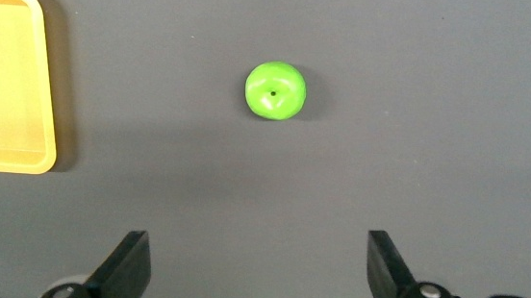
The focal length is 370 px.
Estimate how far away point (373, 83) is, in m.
0.520
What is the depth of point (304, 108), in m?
0.533
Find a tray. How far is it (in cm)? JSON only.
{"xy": [9, 111], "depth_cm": 55.2}
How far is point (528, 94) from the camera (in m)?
0.513
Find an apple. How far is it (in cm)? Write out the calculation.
Pixel: (276, 91)
Edge pixels: (245, 90), (305, 90)
Size in the image = 305 - 245 = 60 px
True size ≈ 7.6 cm
Distance from the camera = focal length * true size / size in the image = 370 * 7.6 / 60 = 46.9 cm
